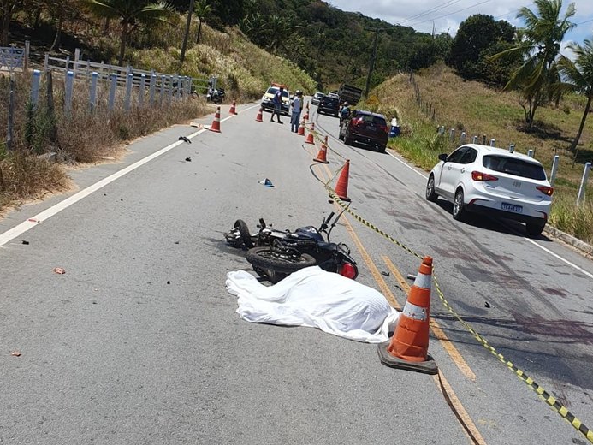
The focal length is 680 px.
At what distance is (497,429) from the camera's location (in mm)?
4616

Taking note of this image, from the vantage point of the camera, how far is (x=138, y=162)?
1450 cm

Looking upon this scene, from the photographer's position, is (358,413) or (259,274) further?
(259,274)

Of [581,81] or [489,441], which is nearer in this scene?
[489,441]

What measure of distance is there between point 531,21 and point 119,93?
3364cm

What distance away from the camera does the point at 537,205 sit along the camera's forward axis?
13.9m

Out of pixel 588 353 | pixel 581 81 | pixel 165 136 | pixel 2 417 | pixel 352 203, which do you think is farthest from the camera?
pixel 581 81

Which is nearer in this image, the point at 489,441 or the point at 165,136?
the point at 489,441

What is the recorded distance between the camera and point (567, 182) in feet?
101

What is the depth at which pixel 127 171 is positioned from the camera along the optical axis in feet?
42.9

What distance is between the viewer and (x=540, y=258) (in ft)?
38.6

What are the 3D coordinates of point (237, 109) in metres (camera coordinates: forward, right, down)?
(43.53, -3.75, -7.21)

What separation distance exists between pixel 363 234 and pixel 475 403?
19.8ft

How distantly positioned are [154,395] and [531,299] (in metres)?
5.75

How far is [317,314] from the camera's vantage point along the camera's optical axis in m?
6.18

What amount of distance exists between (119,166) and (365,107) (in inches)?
1823

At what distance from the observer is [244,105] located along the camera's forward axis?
50.3 metres

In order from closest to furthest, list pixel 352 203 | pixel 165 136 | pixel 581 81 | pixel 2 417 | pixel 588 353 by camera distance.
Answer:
pixel 2 417 → pixel 588 353 → pixel 352 203 → pixel 165 136 → pixel 581 81

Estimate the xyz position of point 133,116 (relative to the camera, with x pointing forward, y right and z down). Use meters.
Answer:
(20.22, -4.80, -3.12)

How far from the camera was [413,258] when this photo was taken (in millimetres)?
9708

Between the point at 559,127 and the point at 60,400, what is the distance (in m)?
54.4

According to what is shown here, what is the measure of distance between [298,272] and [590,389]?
277 cm

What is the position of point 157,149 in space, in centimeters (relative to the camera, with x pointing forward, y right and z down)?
(1712, -348, -183)
